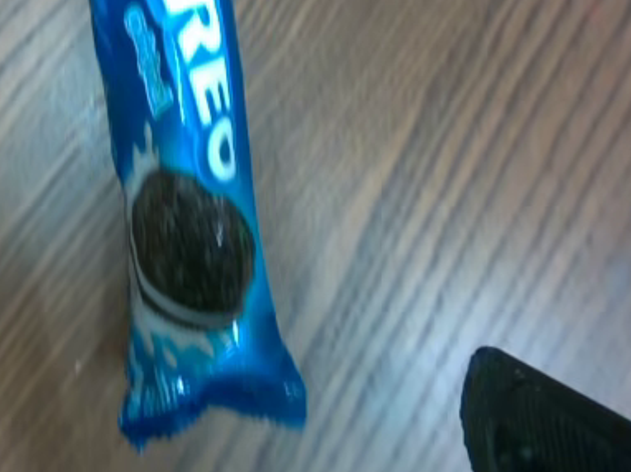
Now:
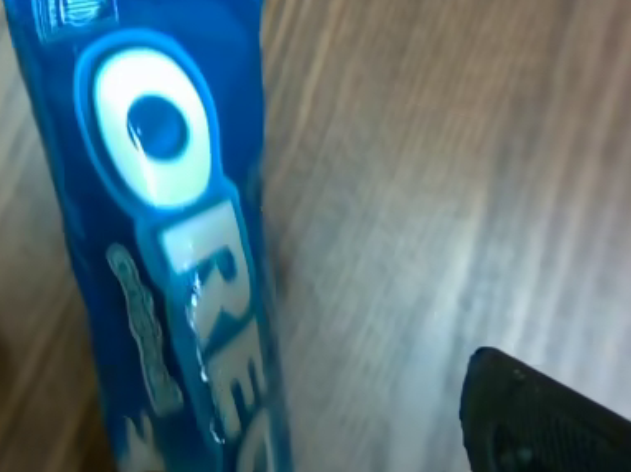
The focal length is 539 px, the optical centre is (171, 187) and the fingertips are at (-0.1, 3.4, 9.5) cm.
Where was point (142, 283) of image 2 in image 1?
[147, 25]
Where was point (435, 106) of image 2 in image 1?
[395, 43]
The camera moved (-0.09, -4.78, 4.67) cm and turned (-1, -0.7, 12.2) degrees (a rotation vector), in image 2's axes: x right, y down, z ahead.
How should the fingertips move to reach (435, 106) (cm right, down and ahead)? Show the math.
Same point in image 1: (395, 43)
Lens distortion: small
With the camera's turn undone = (395, 43) rotated by (1, 0.7, -12.2) degrees = (367, -13)
Parallax in y = -13 - 106 = -119 px
Pixels from centre = -13 - 187 = -200 px
Depth = (focal length * move down - pixels from centre * move ahead) / parallax = (539 * (-4.78) - (-200) * 4.67) / (-119) = (-2576.42 - (-934)) / (-119) = -1642.42 / (-119) = 13.8 cm
Right of the camera = (x - centre x) * depth / focal length = (435 - 171) * 13.8 / 539 = 6.8 cm
Down from the camera = (y - centre y) * depth / focal length = (106 - 187) * 13.8 / 539 = -2.1 cm
From the fingertips = (right, down, depth) - fingertips = (6.8, -2.1, 13.8) - (-0.1, 3.4, 9.5) = (6.9, -5.5, 4.3) cm
Between the fingers? no
